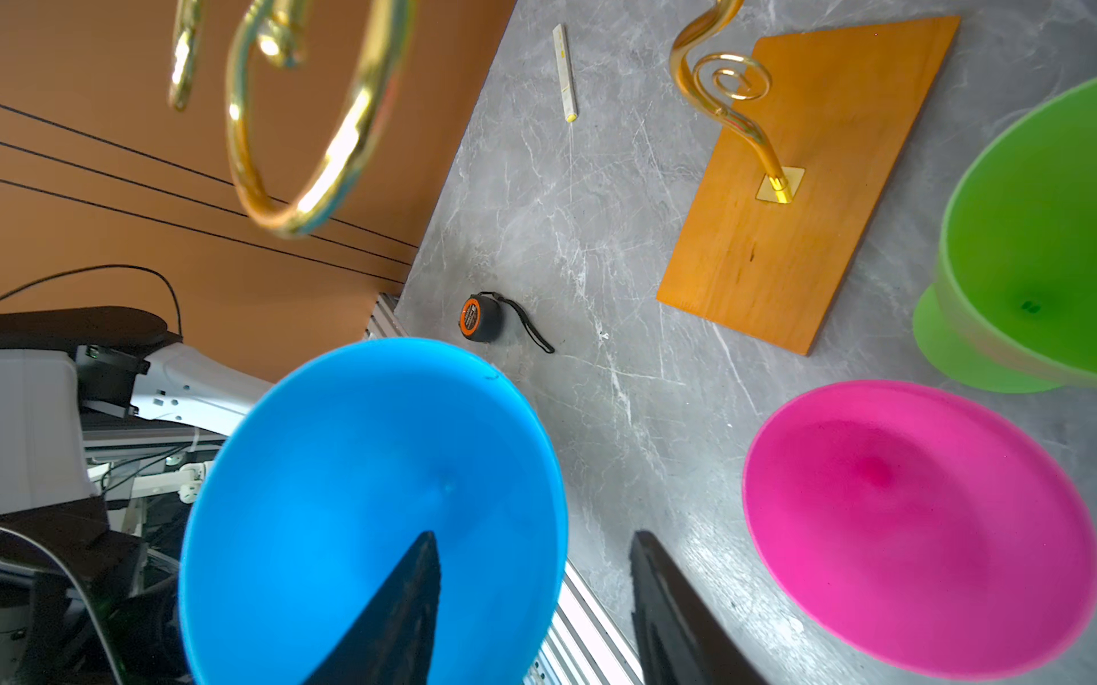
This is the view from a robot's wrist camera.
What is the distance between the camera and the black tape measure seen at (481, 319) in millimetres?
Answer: Roughly 470 millimetres.
